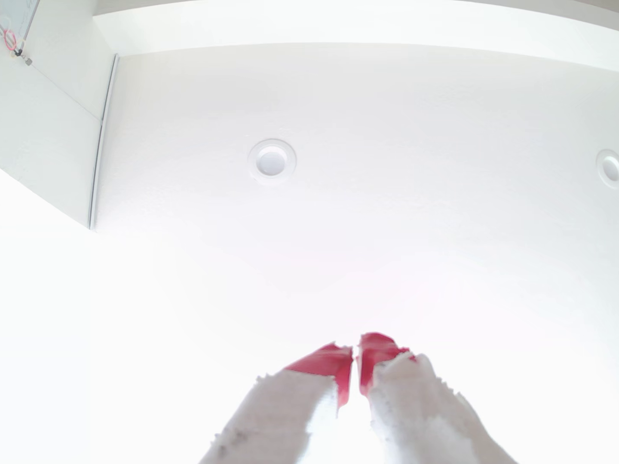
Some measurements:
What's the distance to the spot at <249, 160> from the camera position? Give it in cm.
Roughly 98.9 centimeters.
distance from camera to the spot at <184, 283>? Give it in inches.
The camera is 37.3 inches from the spot at <184, 283>.
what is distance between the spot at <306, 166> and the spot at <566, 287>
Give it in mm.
Just about 549 millimeters.
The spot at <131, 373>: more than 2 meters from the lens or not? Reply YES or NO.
NO.
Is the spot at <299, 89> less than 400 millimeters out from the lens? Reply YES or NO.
NO.
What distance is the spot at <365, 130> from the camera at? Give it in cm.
98.9 centimeters or so.
